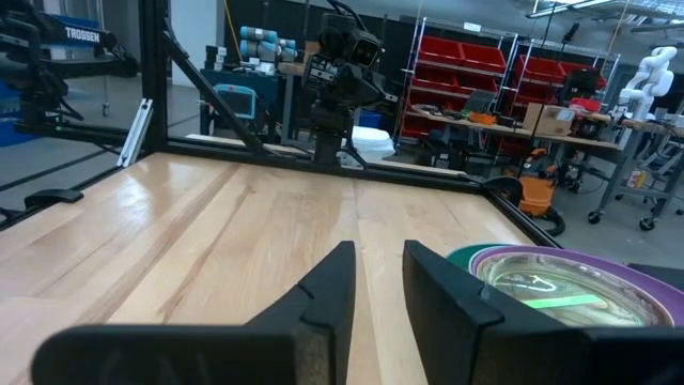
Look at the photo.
Estimate the camera's range to point (166, 140).
A: 0.7 m B: 0.4 m
A
What is the distance between the camera and point (483, 70)?
A: 2.3 m B: 1.4 m C: 3.6 m D: 5.6 m
C
Could you estimate how far point (170, 322) is from the camera?
A: 0.4 m B: 0.3 m
B
Distance of point (521, 73) relative to point (483, 70)?
A: 0.7 m B: 0.4 m
B
